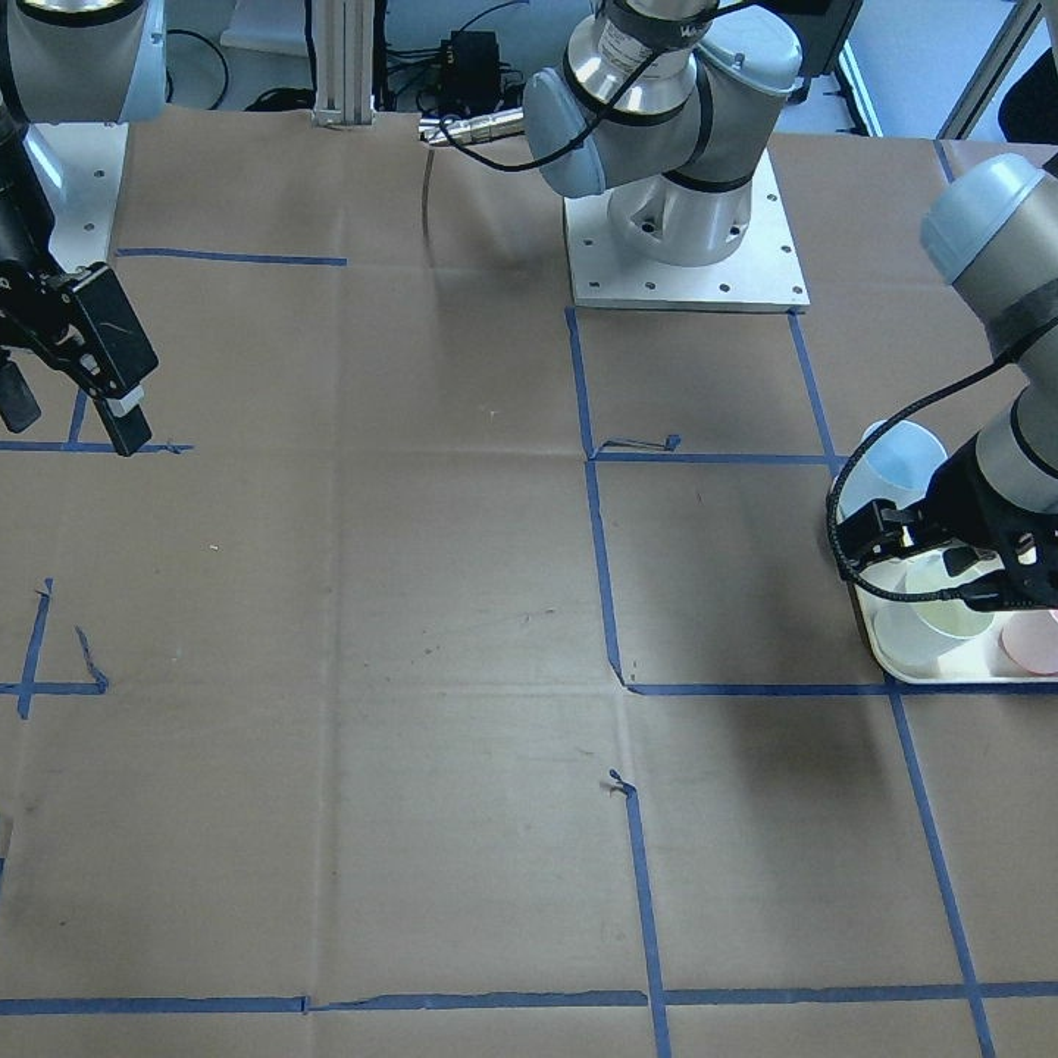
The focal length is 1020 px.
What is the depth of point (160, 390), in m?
0.997
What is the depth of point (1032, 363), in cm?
60.2
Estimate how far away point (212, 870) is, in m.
0.775
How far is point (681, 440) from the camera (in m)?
0.994
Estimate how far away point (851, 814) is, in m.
0.823
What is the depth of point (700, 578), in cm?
92.2
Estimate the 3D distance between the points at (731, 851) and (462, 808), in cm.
21.3
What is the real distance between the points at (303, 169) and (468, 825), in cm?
75.1
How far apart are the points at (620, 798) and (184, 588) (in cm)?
40.9
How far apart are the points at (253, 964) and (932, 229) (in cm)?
67.4
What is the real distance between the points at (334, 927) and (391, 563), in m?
0.310
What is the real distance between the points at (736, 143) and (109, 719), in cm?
77.6
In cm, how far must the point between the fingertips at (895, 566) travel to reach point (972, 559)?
5.5
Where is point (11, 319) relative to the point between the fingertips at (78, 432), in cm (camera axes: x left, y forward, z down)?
0.9, -7.6, -4.9
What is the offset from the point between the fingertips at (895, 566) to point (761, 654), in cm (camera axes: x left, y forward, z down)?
8.7, 6.2, 7.9
